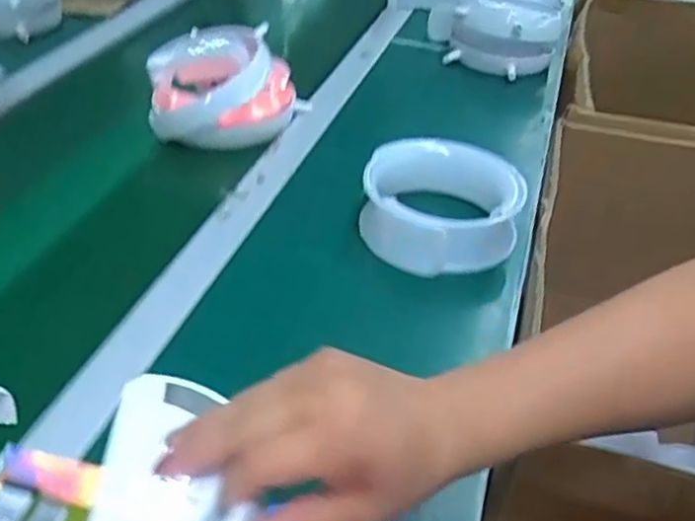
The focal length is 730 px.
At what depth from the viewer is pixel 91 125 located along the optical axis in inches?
37.61

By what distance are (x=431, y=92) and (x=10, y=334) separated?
607 millimetres

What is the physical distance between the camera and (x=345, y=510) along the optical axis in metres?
0.334

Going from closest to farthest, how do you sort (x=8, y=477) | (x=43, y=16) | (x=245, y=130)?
(x=8, y=477) → (x=245, y=130) → (x=43, y=16)

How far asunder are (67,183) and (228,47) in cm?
26.1

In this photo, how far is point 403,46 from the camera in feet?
3.400

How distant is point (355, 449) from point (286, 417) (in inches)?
1.42

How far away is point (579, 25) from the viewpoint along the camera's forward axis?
1.177 metres

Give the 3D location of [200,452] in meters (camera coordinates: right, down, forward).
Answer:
(-0.069, 0.090, 0.342)

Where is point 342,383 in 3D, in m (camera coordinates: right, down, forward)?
(-0.002, 0.055, 0.327)

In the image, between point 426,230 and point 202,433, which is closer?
point 202,433

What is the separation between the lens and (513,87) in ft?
3.238

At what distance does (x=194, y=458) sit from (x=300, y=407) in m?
0.058

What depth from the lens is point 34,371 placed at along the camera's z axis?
826 mm

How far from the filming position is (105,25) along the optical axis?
3.568 feet

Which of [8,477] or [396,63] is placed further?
[396,63]

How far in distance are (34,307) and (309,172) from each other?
14.03 inches

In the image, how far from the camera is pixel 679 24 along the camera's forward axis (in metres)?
1.111

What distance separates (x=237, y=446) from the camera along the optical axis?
0.332 m

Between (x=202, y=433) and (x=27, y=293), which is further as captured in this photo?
(x=27, y=293)

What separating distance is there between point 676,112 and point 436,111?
17.54 inches

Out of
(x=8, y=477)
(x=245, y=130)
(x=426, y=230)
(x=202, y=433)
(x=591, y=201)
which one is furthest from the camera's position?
(x=591, y=201)

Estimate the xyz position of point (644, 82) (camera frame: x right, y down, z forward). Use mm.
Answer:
(453, -272, 1115)
